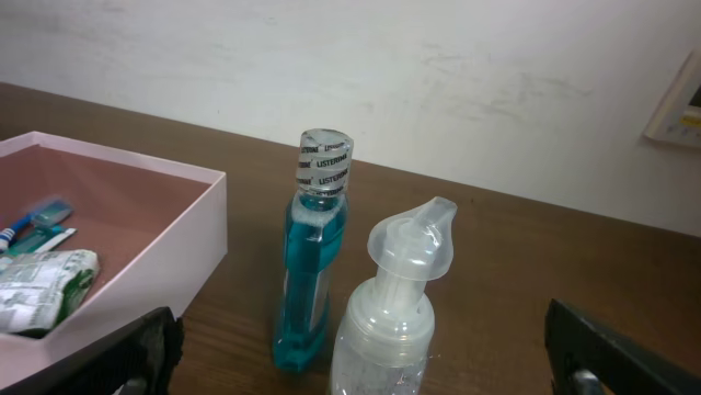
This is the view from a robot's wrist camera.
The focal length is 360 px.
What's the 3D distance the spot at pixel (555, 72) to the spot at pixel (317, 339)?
Straight-line distance, the spot at pixel (555, 72) to the spot at pixel (317, 339): 51.1cm.
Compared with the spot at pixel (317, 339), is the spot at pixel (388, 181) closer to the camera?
no
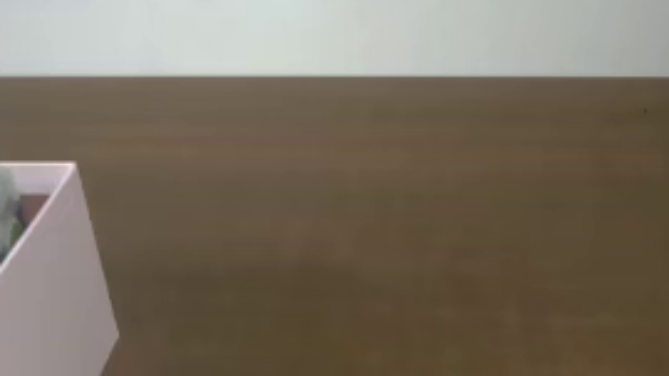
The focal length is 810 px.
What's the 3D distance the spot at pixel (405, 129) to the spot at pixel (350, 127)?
Straight-line distance, the spot at pixel (405, 129) to the spot at pixel (350, 127): 3.8cm.
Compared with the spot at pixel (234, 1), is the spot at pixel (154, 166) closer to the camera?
yes
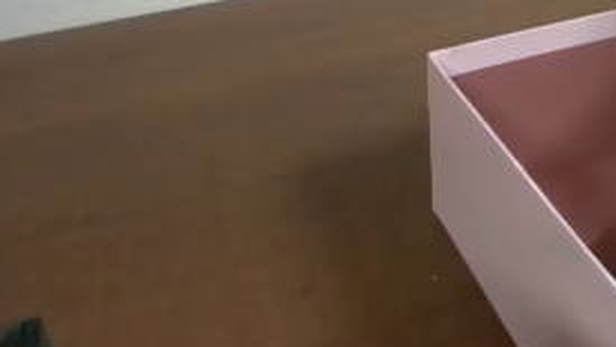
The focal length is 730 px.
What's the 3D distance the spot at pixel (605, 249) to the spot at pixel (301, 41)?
Straight-line distance, the spot at pixel (605, 249) to the spot at pixel (301, 41): 29.5cm.
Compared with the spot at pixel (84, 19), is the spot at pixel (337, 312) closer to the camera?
yes
